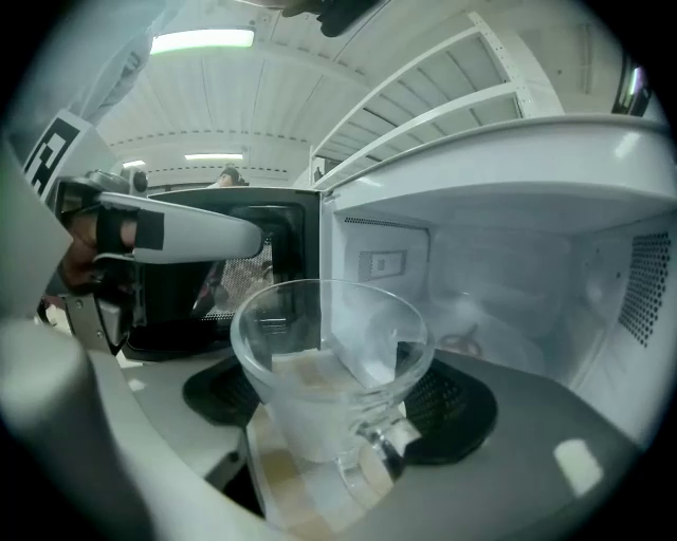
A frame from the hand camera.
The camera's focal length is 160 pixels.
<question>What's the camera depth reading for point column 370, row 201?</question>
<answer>Close to 13.4cm.</answer>
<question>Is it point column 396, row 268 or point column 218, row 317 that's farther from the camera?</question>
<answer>The farther one is point column 396, row 268.</answer>
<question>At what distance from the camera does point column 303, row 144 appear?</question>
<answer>The depth is 290.3cm.</answer>
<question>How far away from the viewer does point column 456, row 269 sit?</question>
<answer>About 28.7cm.</answer>
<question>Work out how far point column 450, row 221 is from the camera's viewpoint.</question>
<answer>Depth: 26.8cm.</answer>
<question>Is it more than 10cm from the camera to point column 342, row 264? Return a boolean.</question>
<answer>True</answer>
